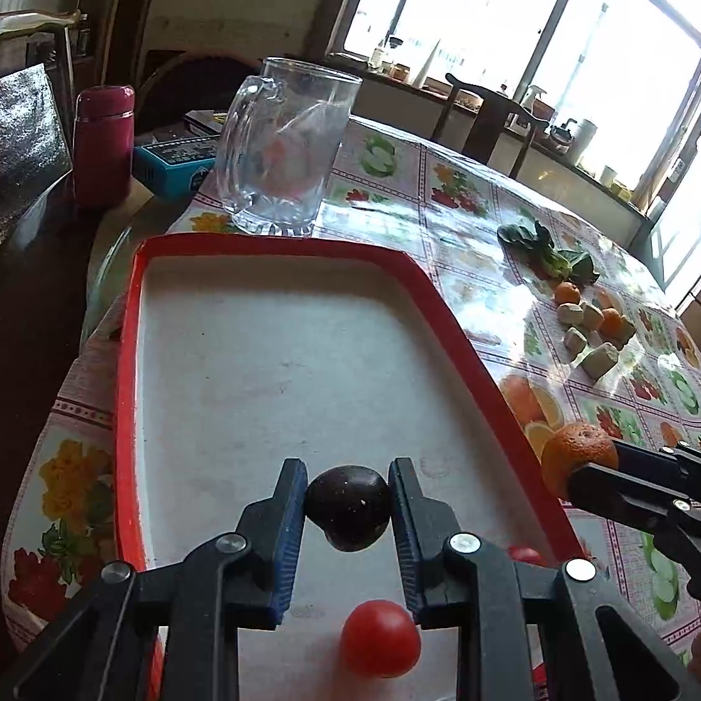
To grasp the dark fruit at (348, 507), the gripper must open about 2.5 cm.
